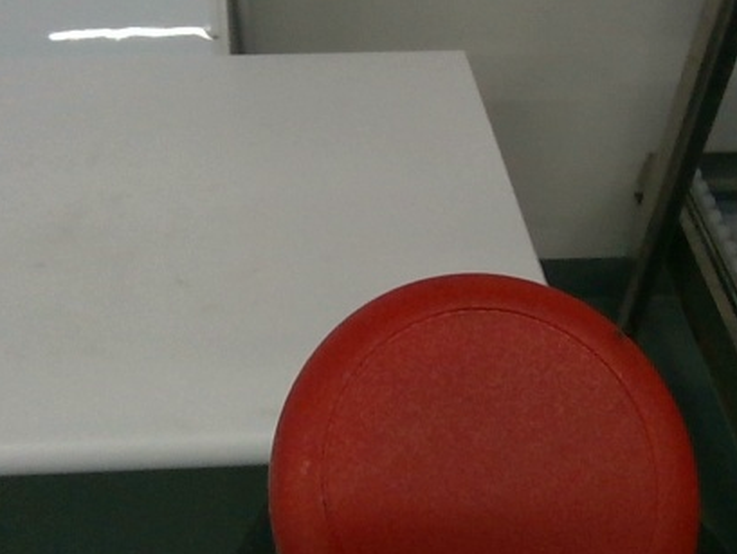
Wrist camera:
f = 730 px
Find out if the red button @ <485, 475> is farther than 11 cm from the camera

No

Please tell me the depth of point <100, 363> as seen from the camera. Tell me briefly.

Looks like 45.4 cm.

Which one is farther, camera-wise: point <166, 329> or point <701, 175>? Answer in a sentence.

Point <701, 175> lies farther out.

am i right that point <433, 233> is further from camera than point <694, 215>

No

When you look at this picture and think about how far things are from the camera, which would you say is nearer, point <188, 293> or point <685, 230>? Answer in a sentence.

Point <188, 293> is nearer.

